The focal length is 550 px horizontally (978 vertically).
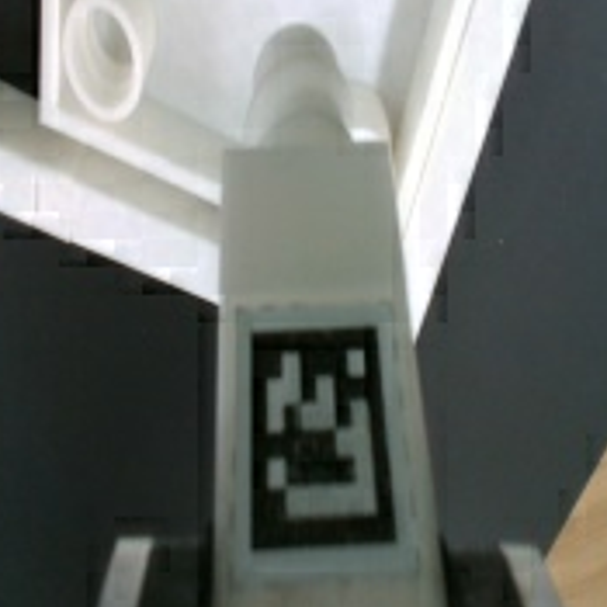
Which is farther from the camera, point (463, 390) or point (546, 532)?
point (546, 532)

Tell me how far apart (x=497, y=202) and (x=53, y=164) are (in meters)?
0.219

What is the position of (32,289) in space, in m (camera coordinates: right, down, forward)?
(-0.153, -0.004, 0.306)

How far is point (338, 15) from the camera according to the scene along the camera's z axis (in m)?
0.250

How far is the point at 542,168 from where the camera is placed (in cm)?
28.0

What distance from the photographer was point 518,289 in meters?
0.306

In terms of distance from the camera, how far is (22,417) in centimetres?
34.1

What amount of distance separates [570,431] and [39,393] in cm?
32.7

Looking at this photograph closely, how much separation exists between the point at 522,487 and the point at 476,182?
139 millimetres

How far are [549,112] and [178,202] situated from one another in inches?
7.13

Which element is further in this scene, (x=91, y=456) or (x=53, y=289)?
(x=91, y=456)

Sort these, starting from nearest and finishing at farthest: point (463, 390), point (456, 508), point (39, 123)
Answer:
point (39, 123)
point (463, 390)
point (456, 508)

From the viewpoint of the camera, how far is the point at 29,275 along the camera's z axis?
30.3 centimetres

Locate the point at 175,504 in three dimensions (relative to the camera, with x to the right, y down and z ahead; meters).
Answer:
(-0.087, 0.077, 0.369)

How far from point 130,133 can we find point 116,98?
1.1 cm

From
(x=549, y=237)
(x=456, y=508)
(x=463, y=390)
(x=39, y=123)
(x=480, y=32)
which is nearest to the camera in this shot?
(x=480, y=32)

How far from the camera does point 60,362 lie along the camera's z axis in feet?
1.068

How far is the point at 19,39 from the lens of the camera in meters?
0.253

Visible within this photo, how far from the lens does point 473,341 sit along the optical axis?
0.319 metres

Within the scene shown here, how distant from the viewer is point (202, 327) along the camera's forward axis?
0.316 metres

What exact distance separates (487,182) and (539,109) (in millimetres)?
30

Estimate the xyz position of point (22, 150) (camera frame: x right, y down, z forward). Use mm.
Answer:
(-128, -39, 246)

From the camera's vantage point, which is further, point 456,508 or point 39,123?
point 456,508
